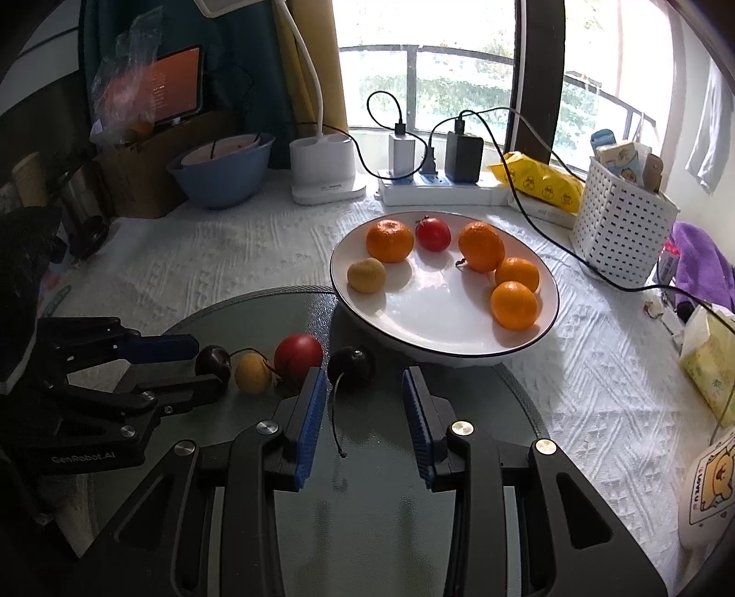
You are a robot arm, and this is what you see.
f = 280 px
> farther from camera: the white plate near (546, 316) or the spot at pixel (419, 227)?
The spot at pixel (419, 227).
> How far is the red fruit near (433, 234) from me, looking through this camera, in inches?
~9.7 in.
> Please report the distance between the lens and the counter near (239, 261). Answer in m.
~0.265 m.
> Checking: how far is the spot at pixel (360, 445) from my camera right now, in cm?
~13.9 cm.
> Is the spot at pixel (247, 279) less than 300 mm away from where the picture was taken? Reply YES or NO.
YES.
